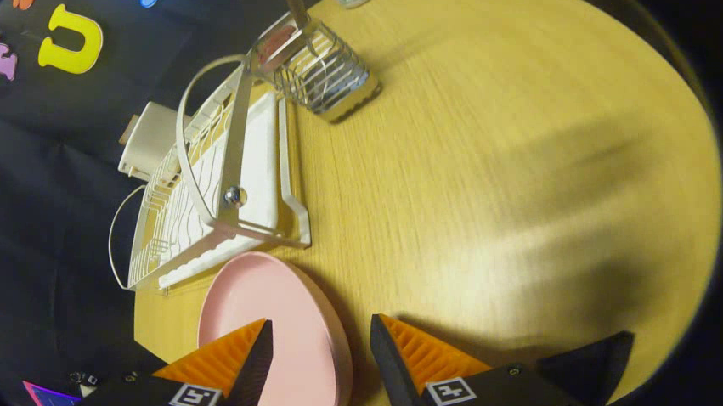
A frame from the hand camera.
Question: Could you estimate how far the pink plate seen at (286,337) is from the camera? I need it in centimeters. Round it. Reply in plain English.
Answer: Roughly 20 cm.

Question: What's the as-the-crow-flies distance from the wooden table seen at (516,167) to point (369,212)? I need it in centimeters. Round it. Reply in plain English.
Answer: ~11 cm

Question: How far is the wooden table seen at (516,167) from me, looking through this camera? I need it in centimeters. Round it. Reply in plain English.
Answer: Estimated at 16 cm.

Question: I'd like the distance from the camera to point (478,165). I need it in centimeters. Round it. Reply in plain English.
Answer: About 17 cm.

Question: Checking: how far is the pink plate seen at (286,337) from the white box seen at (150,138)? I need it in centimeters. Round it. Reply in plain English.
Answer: approx 63 cm

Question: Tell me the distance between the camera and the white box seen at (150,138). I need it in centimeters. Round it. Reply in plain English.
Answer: Approximately 52 cm.

